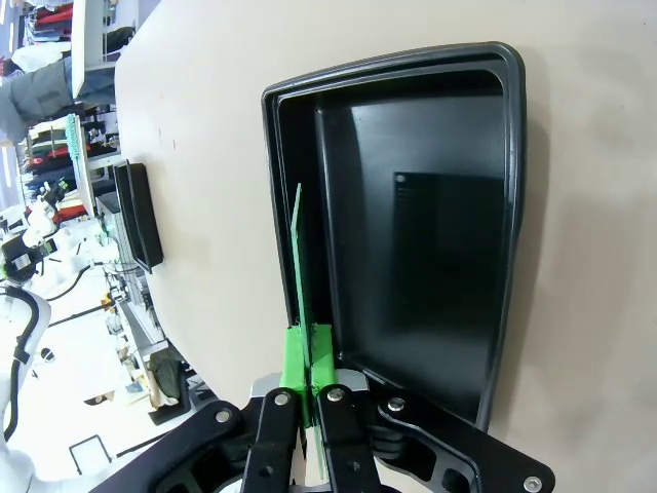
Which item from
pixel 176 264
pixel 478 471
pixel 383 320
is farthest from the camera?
pixel 176 264

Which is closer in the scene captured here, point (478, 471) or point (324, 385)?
point (478, 471)

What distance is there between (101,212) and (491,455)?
2.725 m

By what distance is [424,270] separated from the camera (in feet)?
0.573

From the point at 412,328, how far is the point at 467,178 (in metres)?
0.086

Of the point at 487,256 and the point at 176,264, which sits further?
the point at 176,264

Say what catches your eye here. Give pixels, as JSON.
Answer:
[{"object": "BCB", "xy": [298, 277]}]

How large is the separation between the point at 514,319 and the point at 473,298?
2.1 cm

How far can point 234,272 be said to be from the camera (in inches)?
13.87

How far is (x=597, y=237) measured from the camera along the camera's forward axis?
10.9 cm

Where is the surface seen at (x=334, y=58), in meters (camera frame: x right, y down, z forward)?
(0.002, -0.105, 0.180)

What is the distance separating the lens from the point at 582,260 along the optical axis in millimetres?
116

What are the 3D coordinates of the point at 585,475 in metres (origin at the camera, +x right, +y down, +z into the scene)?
(0.123, 0.107, 0.126)

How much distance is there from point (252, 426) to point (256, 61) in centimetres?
23.1

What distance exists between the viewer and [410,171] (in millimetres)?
166

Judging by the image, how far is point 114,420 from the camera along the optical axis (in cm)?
213.0

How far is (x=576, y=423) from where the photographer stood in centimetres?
12.9

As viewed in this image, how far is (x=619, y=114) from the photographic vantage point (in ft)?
0.298
